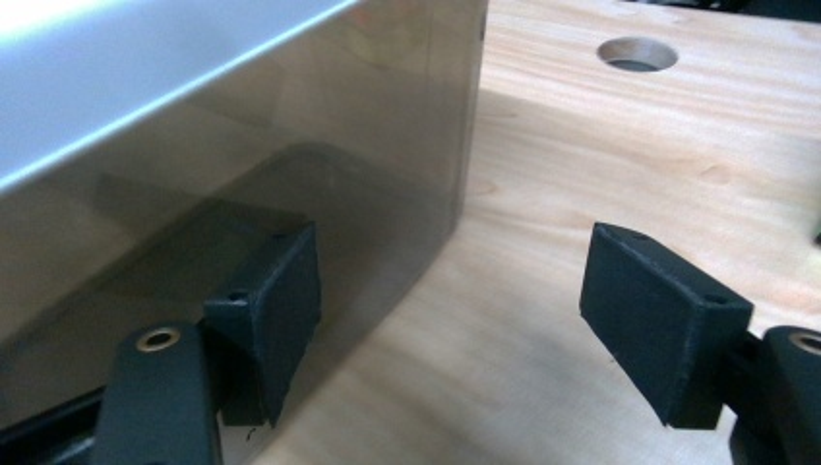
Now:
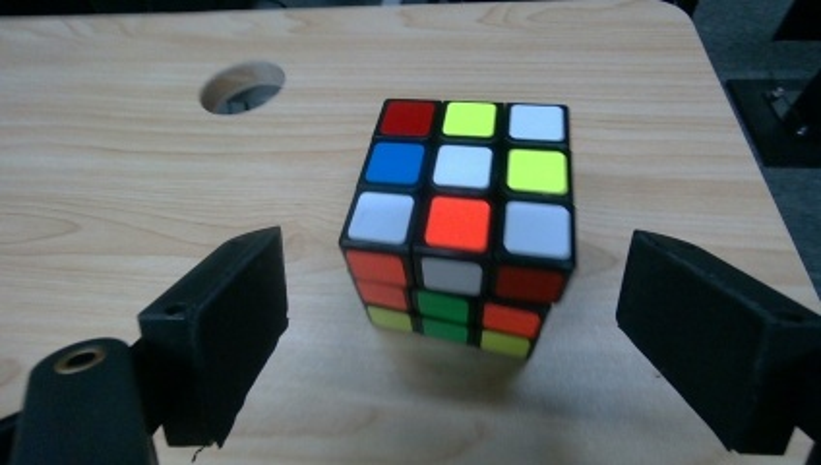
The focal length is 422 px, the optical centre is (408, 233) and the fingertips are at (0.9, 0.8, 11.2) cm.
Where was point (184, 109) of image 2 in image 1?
[585, 58]
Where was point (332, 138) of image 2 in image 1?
[737, 107]
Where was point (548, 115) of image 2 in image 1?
out of view
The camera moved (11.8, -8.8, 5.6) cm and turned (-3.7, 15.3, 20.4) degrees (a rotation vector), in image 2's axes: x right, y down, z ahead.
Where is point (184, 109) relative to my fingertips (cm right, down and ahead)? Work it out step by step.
Match in image 1: (585, 58)
Lens distortion: small
Without the rotation = (585, 58) rotated by (3.7, -15.3, -20.4) degrees = (396, 5)
Disparity in x = 396 - 184 = 212 px
Pixels from centre = 396 - 408 = -12 px
Depth = (focal length * move right - pixels from centre * move ahead) / disparity = (422 * 11.8 - (-12) * 5.6) / 212 = (4979.6 - (-67.2)) / 212 = 5046.8 / 212 = 23.8 cm
Right of the camera = (x - centre x) * depth / focal length = (184 - 408) * 23.8 / 422 = -12.6 cm
Down from the camera = (y - centre y) * depth / focal length = (109 - 233) * 23.8 / 422 = -7.0 cm
From the fingertips = (right, down, depth) - fingertips = (-12.6, -7.0, 23.8) - (0.9, 0.8, 11.2) = (-13.5, -7.8, 12.6) cm
Would closing now pinch that exact spot? no
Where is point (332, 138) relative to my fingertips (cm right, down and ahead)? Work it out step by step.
Match in image 1: (737, 107)
Lens distortion: small
Without the rotation = (737, 107) rotated by (3.7, -15.3, -20.4) degrees = (534, 19)
Disparity in x = 534 - 332 = 202 px
Pixels from centre = 534 - 408 = 126 px
Depth = (focal length * move right - pixels from centre * move ahead) / disparity = (422 * 11.8 - 126 * 5.6) / 202 = (4979.6 - 705.6) / 202 = 4274 / 202 = 21.2 cm
Right of the camera = (x - centre x) * depth / focal length = (332 - 408) * 21.2 / 422 = -3.8 cm
Down from the camera = (y - centre y) * depth / focal length = (138 - 233) * 21.2 / 422 = -4.8 cm
From the fingertips = (right, down, depth) - fingertips = (-3.8, -4.8, 21.2) - (0.9, 0.8, 11.2) = (-4.7, -5.6, 10.0) cm
Would closing now pinch that exact spot? no
